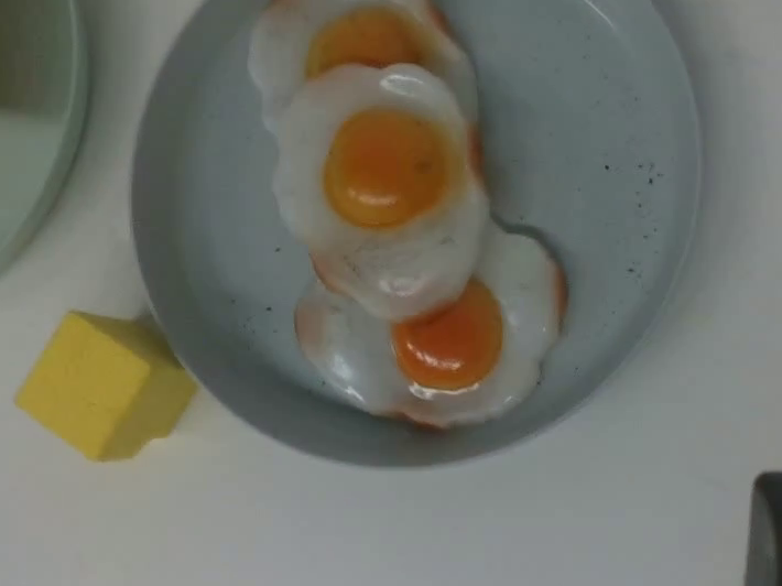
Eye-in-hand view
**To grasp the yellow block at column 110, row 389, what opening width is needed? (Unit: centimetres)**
The yellow block at column 110, row 389: about 4.7cm.

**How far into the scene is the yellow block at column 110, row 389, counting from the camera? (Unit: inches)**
The yellow block at column 110, row 389 sits about 12.1in away.

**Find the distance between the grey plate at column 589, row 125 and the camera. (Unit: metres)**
Around 0.321m.

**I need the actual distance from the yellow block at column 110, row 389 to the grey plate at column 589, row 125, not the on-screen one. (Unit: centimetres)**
Best guess: 17.1cm.

